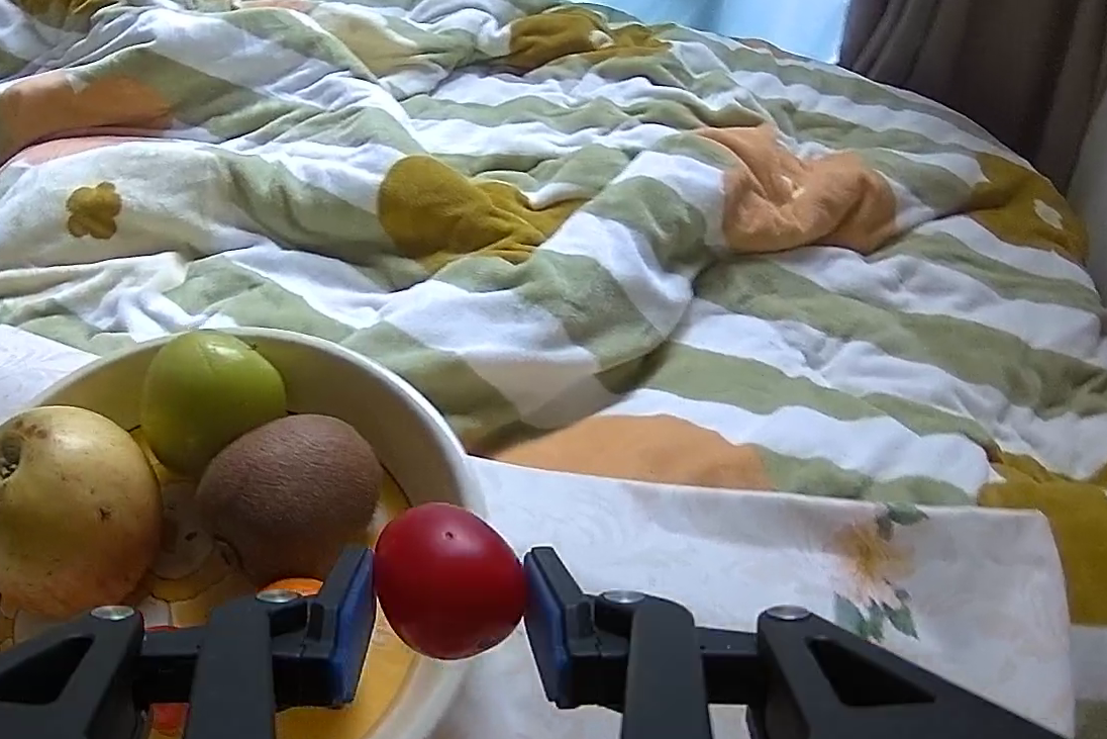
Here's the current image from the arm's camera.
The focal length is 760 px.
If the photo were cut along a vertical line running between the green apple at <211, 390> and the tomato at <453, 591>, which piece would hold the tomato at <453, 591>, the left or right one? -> Right.
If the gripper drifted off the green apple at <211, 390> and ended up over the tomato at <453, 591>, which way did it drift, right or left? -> Right.
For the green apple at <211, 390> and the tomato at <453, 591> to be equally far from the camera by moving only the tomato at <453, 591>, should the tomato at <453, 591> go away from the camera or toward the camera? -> Away from the camera.
